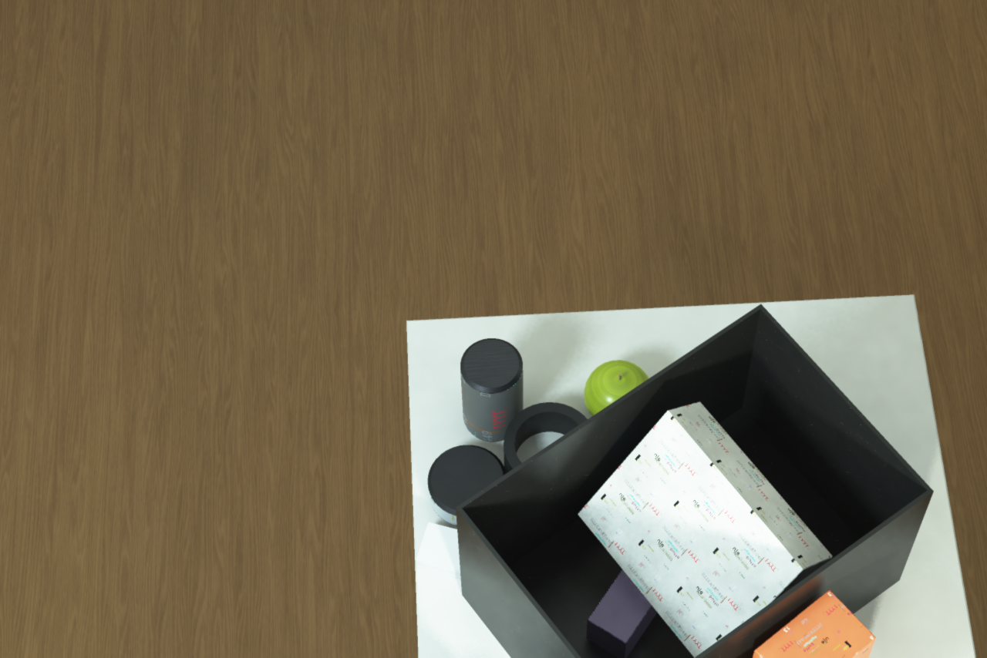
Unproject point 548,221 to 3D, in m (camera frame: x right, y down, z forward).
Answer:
(0.085, -0.166, 3.331)

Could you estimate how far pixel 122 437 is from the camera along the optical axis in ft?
10.36

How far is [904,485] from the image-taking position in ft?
6.92

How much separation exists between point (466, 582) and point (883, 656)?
0.44 metres

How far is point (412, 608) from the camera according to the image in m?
3.02

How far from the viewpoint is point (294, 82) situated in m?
3.47

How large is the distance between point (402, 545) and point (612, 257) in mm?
569

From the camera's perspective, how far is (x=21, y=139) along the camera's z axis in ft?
11.22

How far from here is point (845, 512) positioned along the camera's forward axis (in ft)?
7.47

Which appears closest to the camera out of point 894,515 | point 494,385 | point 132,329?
point 894,515

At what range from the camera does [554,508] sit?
223.0 cm

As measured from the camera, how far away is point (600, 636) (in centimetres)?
220.4

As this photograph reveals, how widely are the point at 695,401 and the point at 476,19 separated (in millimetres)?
1417

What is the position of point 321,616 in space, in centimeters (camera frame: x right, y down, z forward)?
(-24.0, 40.2, 301.5)

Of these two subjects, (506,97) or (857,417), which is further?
(506,97)

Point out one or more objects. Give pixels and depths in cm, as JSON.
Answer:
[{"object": "box", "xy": [700, 528], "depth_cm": 212.2}]

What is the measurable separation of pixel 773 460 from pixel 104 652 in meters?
1.12

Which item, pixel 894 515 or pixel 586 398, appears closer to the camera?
pixel 894 515
